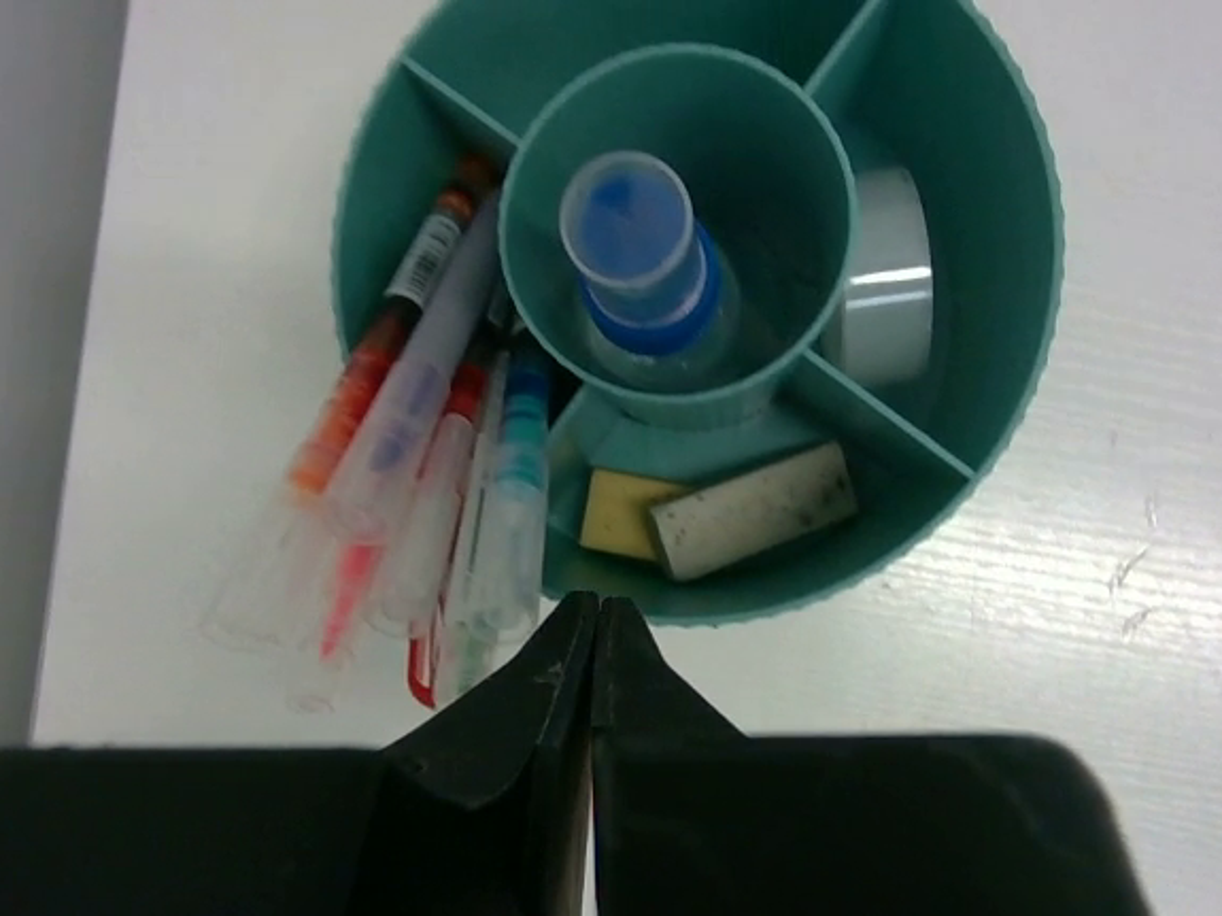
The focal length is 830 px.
Operator: I need the length of the tan eraser seen at 706,530. Report lengths in inches. No need to be exact.
Robot: approximately 2 inches
Operator: I need to know which of the tan eraser seen at 706,530 and the blue-capped bottle seen at 632,285 is farther from the camera.
Robot: the tan eraser
Operator: Does the width of the tan eraser seen at 706,530 exceed 1.5 inches?
Robot: nope
